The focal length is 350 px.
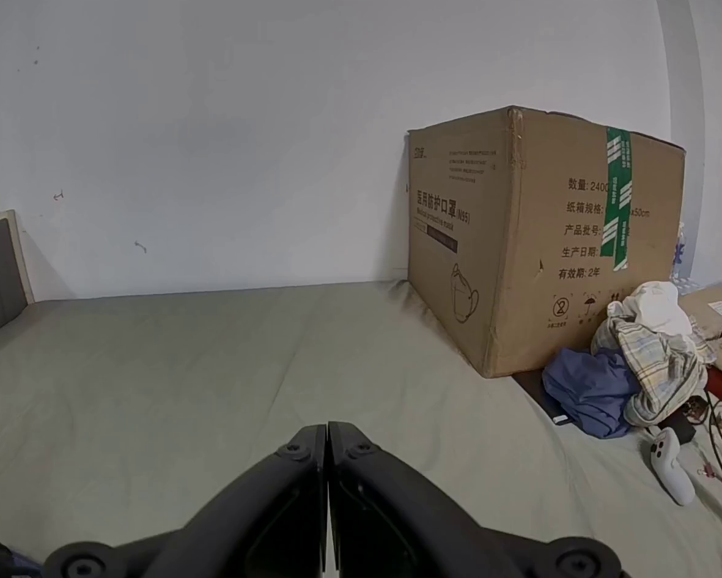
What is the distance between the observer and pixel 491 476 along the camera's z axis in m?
0.423

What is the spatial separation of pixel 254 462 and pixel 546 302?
0.574m

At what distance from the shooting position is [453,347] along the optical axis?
767 millimetres

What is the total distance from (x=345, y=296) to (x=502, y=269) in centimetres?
55.7

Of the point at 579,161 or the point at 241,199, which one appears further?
the point at 241,199

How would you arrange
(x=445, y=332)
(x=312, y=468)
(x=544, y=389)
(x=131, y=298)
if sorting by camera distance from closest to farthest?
(x=312, y=468), (x=544, y=389), (x=445, y=332), (x=131, y=298)

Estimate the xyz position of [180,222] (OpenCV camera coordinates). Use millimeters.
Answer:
(-598, -217, 1034)

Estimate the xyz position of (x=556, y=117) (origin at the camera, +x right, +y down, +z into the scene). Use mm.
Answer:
(337, -285, 488)

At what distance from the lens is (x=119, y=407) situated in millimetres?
520

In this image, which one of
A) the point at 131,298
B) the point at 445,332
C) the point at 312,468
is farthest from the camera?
the point at 131,298

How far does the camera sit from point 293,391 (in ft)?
1.997

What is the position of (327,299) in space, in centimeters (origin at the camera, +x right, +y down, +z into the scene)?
(-9.8, 3.1, 102.6)

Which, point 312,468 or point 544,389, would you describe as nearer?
point 312,468

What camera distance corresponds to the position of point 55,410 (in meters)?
0.473

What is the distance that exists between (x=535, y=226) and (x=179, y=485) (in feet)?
2.252

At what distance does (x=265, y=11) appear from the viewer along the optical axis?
83.6 cm

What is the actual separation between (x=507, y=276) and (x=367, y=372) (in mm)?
321

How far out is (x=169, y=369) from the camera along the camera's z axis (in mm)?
651

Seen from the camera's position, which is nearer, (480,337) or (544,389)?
(544,389)

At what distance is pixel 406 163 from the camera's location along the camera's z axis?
1.089m

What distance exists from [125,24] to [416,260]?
1.291 m

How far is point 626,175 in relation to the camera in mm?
540

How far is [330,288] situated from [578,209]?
75.8cm
